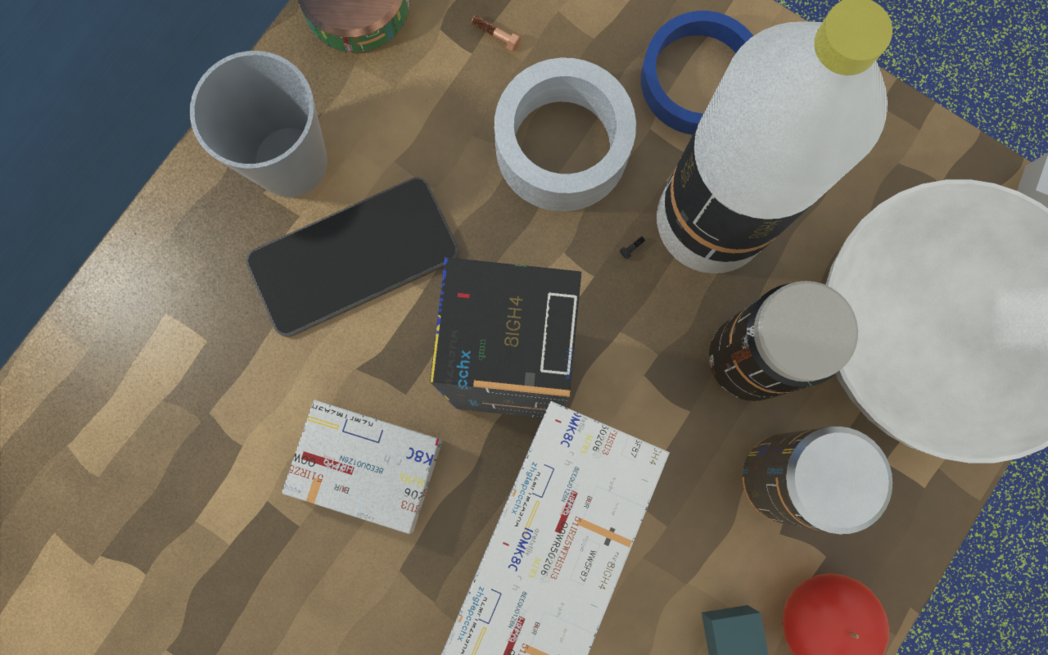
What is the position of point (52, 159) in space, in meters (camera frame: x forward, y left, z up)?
(0.854, 0.438, 0.156)

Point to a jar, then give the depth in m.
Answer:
(784, 341), 0.558 m

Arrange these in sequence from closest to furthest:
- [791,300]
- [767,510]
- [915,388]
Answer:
[791,300]
[767,510]
[915,388]

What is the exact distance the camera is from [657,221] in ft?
2.350

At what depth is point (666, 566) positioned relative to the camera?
0.676 meters

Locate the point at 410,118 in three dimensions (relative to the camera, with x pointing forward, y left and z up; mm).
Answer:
(728, 90, 166)

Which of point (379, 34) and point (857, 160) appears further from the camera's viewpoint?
point (379, 34)

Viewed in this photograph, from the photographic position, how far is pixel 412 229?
27.78 inches

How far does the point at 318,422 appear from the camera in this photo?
0.663 metres

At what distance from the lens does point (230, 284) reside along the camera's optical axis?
2.318 feet

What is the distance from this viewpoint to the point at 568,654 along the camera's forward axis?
399 mm

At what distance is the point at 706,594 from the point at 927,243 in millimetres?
312

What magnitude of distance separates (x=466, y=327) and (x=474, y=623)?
0.155m

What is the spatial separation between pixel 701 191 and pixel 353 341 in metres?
0.289

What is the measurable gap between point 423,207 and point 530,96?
11.7 cm

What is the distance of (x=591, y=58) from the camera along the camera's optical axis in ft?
2.418

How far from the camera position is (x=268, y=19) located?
103.8 cm

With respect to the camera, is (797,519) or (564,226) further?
(564,226)
